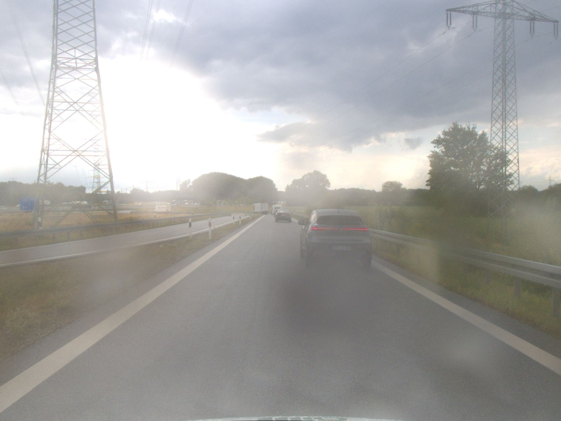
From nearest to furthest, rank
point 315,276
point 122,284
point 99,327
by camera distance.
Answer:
point 99,327
point 122,284
point 315,276

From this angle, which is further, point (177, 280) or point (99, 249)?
point (99, 249)

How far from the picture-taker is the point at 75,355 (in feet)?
19.4

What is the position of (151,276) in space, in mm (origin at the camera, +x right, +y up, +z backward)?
(-2956, -1443, -12937)

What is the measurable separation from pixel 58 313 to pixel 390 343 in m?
4.95

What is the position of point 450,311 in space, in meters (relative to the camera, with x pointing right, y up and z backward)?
(2.65, -1.50, -8.87)

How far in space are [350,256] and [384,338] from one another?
7136mm

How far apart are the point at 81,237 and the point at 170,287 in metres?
25.7

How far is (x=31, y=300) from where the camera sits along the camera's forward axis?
390 inches

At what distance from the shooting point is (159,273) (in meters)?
13.6

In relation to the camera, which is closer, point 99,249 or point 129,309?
point 129,309

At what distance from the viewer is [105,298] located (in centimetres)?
972

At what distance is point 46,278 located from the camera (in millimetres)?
12781

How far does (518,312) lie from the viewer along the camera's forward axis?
8669mm

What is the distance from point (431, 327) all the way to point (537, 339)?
128cm

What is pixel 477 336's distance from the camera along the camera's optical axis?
6996 mm

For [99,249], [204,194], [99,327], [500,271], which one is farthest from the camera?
[204,194]

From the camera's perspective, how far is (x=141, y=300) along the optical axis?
938 cm

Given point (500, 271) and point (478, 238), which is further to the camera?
point (478, 238)

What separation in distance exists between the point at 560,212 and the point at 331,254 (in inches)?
220

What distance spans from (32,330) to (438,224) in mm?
22486

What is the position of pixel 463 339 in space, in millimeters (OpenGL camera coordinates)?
(2218, -1488, -6920)

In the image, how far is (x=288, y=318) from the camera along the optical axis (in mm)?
7954
